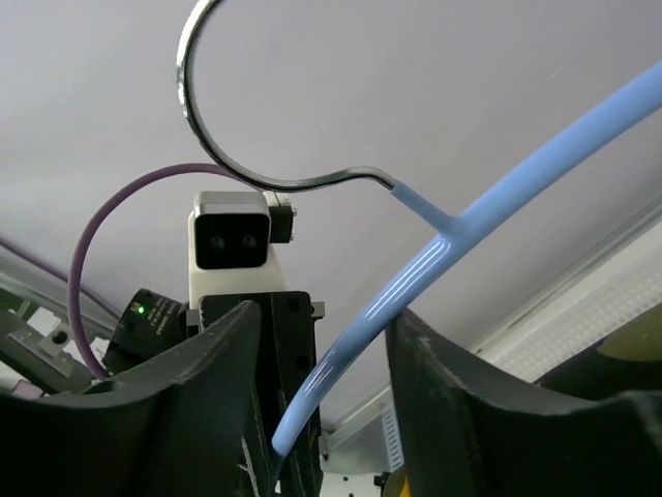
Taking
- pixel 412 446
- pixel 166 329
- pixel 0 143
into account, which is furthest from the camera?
pixel 0 143

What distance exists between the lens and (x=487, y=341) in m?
0.738

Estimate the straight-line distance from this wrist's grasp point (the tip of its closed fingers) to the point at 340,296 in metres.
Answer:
0.571

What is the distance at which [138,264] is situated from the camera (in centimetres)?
65.9

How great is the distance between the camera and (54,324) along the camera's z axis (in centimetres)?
70.2

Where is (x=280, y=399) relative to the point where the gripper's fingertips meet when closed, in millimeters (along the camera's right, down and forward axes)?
(-21, 51, 47)

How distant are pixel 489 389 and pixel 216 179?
0.568 meters

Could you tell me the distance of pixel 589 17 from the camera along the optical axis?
50.3 cm

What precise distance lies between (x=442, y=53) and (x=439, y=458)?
0.545 metres

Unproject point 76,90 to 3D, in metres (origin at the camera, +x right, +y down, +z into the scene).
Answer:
(-0.336, -0.213, 0.529)

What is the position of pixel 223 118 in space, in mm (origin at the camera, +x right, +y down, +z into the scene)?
(-146, -183, 553)

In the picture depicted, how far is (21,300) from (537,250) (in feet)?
2.886

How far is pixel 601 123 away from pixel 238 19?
509mm

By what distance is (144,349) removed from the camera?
26.7 cm

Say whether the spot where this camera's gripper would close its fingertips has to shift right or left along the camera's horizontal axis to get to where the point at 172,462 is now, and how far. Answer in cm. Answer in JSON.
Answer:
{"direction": "left", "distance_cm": 2.2}

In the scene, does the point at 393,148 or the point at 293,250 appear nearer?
the point at 393,148

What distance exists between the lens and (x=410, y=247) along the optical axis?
0.670m

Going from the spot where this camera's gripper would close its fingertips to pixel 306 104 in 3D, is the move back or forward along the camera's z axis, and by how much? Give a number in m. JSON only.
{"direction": "forward", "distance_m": 0.398}

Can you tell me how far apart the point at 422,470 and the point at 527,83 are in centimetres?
58.4

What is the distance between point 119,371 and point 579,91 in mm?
635

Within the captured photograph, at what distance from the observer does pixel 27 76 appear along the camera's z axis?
1.700 feet

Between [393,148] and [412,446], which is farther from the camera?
[393,148]

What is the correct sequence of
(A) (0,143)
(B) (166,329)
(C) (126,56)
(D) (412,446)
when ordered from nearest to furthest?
(D) (412,446), (B) (166,329), (C) (126,56), (A) (0,143)

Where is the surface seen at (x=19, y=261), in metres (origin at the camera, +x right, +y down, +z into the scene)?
(-0.509, 0.016, 0.655)

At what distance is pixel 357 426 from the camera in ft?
2.761

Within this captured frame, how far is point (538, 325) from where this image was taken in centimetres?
52.3

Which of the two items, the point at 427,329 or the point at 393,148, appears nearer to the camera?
the point at 427,329
